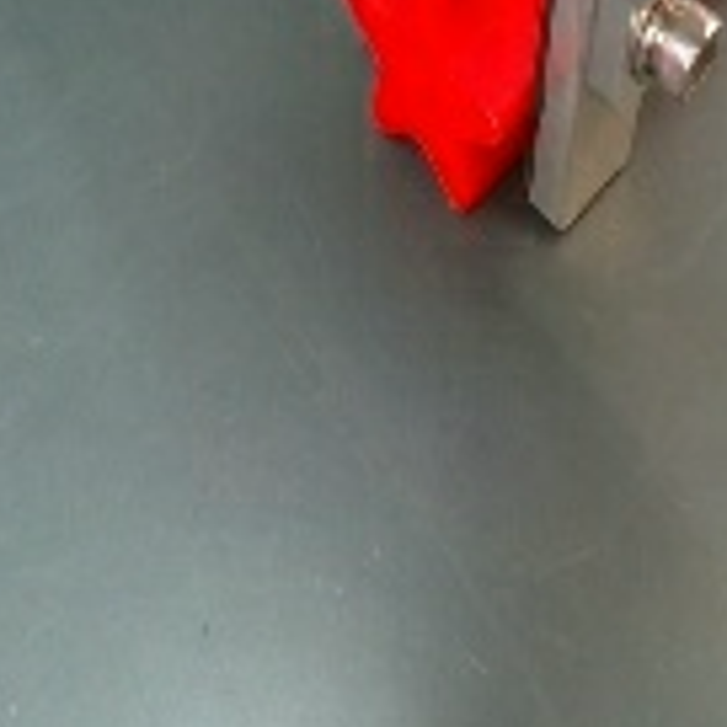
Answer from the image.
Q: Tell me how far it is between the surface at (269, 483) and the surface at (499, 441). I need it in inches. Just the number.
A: 1.3
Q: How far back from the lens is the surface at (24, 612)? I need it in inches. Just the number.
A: 4.7
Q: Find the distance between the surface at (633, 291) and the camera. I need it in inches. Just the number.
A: 5.2
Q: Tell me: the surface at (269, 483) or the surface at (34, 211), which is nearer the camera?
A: surface at (269, 483)
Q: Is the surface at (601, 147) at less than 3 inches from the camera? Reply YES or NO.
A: NO.
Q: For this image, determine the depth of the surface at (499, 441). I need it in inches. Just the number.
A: 4.8
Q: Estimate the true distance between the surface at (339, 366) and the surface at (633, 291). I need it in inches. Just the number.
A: 1.9
